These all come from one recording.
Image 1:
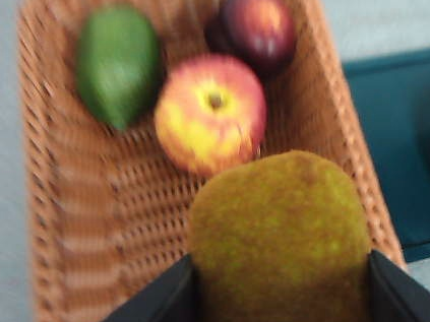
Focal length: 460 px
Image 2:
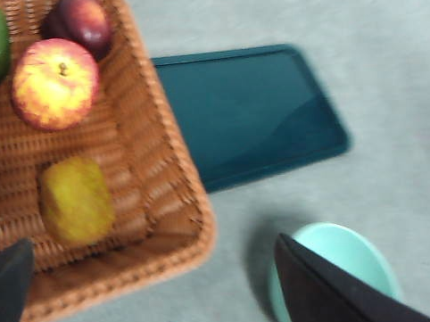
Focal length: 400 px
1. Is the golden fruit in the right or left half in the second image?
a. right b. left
b.
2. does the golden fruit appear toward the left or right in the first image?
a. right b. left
a.
